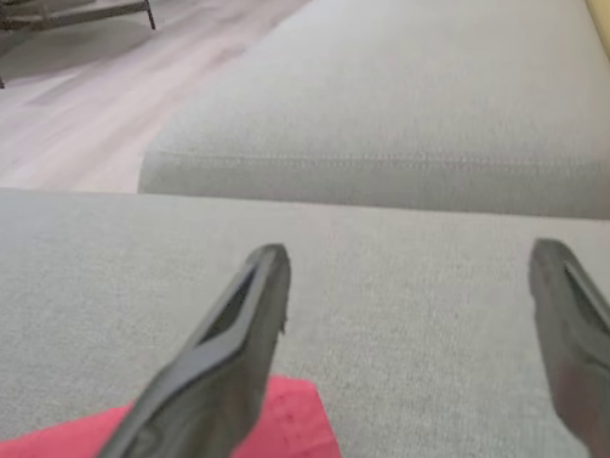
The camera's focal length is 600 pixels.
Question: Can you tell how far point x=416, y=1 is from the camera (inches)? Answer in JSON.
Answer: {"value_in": 39.3}

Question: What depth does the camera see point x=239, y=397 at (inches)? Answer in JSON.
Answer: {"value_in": 3.3}

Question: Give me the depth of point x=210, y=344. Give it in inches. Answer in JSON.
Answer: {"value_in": 3.5}

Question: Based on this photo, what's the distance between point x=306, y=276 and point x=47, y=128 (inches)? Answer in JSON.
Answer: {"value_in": 62.8}

